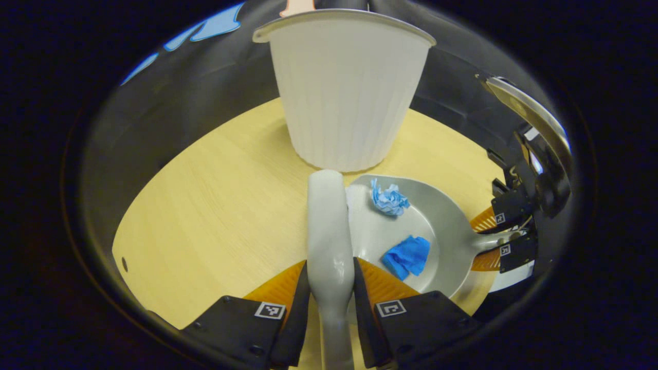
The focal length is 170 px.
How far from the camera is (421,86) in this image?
0.422 m

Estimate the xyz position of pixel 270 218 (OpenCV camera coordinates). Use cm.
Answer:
(-7.9, 4.8, 21.2)

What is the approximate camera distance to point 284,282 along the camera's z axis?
9.6 cm

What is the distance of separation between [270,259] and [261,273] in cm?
2.5

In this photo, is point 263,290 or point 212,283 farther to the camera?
point 212,283

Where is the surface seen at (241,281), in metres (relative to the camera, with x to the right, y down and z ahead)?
(-0.112, 0.137, 0.157)

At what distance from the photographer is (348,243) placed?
12.2cm

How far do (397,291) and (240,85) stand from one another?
51.8 cm

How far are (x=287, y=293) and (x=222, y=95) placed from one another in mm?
458

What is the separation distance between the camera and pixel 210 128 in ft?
1.054

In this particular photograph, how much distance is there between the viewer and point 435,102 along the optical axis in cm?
47.1

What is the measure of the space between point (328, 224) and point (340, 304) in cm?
7.7

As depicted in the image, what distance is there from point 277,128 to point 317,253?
316mm

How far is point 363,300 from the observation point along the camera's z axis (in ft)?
0.244

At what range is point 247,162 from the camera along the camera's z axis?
271 millimetres

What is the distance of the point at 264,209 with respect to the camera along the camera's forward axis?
8.64 inches

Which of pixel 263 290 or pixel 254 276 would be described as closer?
pixel 263 290

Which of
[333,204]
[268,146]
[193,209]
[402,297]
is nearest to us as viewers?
[402,297]

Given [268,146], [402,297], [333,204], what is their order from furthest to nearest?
[268,146], [333,204], [402,297]

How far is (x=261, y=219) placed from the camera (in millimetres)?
211

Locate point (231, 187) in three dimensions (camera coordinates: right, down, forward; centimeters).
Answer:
(-16.1, -0.1, 24.0)

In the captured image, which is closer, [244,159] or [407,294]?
[407,294]

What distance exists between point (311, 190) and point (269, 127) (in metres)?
0.274
